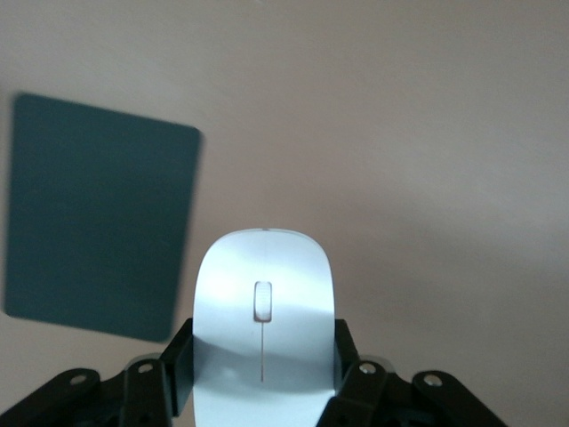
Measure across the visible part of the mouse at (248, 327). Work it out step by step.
Physical size ≈ 5.5 cm
Opposite edges: (193, 327), (333, 327)
Apparent size = 333 - 193 = 140 px
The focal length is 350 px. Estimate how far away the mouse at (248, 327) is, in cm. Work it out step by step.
Depth = focal length × physical size / apparent size = 350 × 5.5 / 140 = 13.8 cm
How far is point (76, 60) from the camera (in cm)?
28.5
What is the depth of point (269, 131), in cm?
30.0
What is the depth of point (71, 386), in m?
0.102
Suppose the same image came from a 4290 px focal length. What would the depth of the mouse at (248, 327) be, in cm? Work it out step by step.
Depth = focal length × physical size / apparent size = 4290 × 5.5 / 140 = 168.5 cm
